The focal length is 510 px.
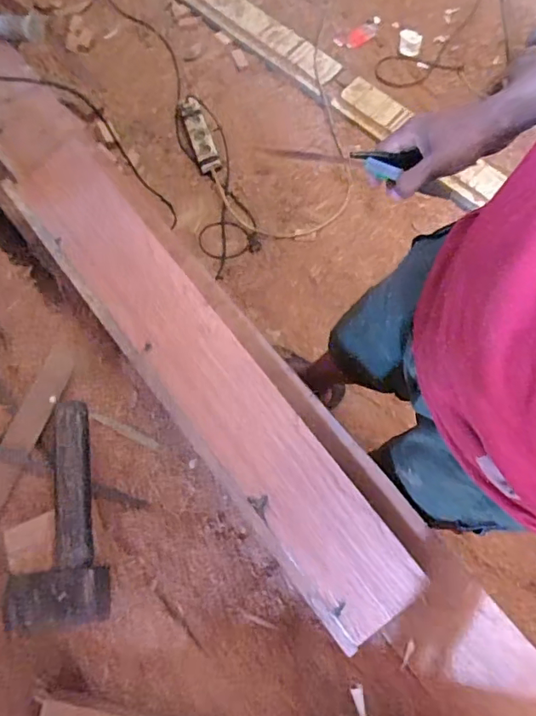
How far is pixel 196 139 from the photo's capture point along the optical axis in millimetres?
1684

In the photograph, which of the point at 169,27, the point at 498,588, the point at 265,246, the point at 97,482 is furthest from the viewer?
the point at 169,27

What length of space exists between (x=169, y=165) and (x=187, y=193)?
0.150 m

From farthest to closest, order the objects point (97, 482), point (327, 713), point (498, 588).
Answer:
point (498, 588) > point (97, 482) > point (327, 713)

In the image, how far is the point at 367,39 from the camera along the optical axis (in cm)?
190.2

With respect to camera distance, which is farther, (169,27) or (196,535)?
(169,27)

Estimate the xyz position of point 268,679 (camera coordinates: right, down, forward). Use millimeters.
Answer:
(0, 372, 593)

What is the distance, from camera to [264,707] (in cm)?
57.4

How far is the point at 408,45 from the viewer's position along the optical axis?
1.889 metres

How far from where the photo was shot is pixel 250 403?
64.2cm

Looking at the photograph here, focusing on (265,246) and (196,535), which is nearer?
(196,535)

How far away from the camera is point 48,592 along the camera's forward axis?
0.539 m

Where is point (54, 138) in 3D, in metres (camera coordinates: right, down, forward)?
(-0.343, -0.352, 0.823)

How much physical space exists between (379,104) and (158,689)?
1.747 meters

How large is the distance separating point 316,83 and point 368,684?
68.41 inches

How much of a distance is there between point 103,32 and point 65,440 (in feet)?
6.098

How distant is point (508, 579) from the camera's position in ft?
4.419

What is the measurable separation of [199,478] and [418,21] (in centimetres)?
199.8

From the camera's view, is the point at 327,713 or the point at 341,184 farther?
the point at 341,184

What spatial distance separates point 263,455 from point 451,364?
0.306 m

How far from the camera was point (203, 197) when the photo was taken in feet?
5.390

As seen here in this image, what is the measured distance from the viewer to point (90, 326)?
2.571ft

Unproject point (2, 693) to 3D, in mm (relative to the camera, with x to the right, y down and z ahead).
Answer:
(-387, 488, 744)
